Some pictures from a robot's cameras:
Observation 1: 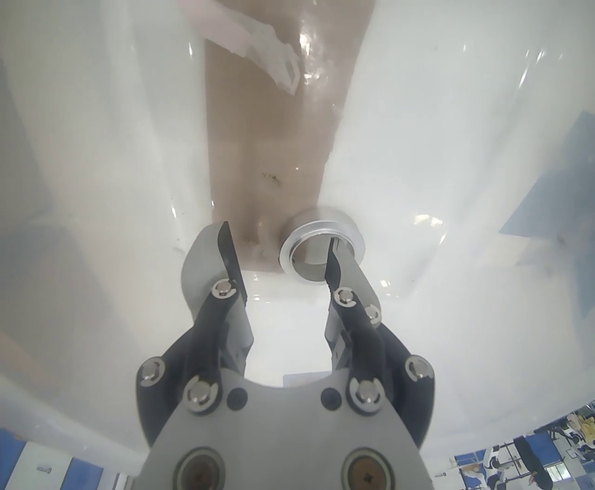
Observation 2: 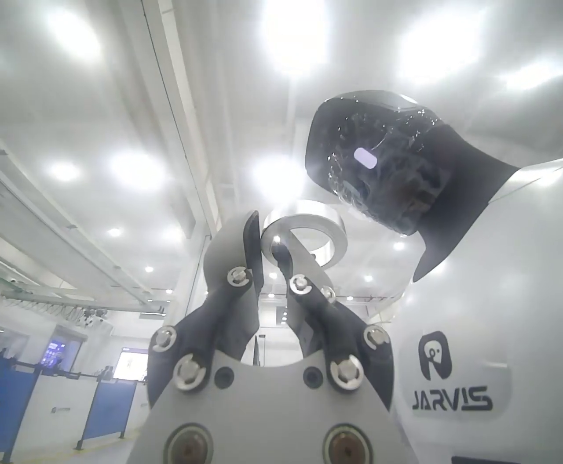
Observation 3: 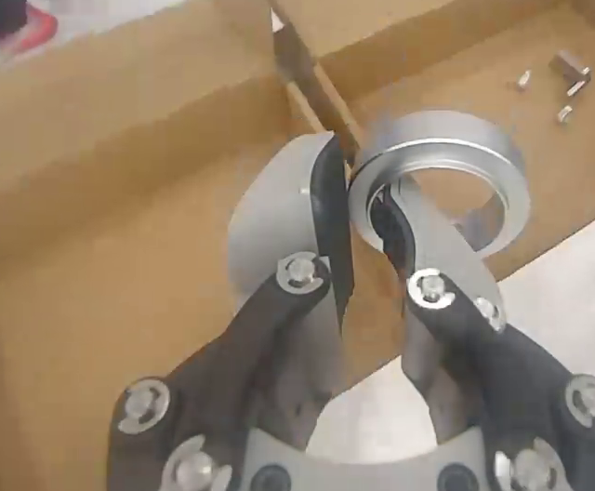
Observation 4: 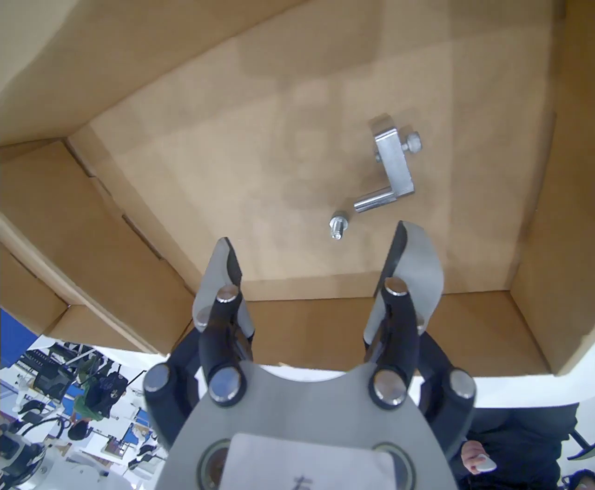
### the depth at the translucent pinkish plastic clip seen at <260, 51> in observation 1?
Roughly 8.3 cm.

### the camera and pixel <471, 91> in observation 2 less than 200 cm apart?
Nope.

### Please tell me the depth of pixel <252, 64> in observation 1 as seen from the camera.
Roughly 8.6 cm.

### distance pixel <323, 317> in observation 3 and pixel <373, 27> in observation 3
Roughly 32.6 cm.

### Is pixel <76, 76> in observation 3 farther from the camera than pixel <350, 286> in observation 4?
Yep.

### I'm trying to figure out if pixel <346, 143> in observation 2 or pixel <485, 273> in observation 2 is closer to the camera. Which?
Pixel <485, 273> in observation 2.

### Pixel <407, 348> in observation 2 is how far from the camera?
Roughly 17.2 cm.

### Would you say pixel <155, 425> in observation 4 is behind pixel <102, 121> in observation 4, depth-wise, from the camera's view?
Nope.

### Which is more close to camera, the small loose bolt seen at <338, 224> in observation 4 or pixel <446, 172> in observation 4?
Pixel <446, 172> in observation 4.

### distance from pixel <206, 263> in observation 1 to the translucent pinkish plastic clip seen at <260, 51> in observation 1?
Roughly 9.1 cm.

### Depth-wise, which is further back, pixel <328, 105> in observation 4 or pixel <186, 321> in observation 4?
Pixel <186, 321> in observation 4.

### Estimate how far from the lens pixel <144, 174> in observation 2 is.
Roughly 442.4 cm.

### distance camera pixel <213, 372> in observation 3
Roughly 8.2 cm.

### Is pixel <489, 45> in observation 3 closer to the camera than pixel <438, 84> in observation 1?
Nope.

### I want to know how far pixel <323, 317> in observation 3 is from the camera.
Roughly 9.4 cm.

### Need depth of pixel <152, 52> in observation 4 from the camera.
Roughly 9.6 cm.

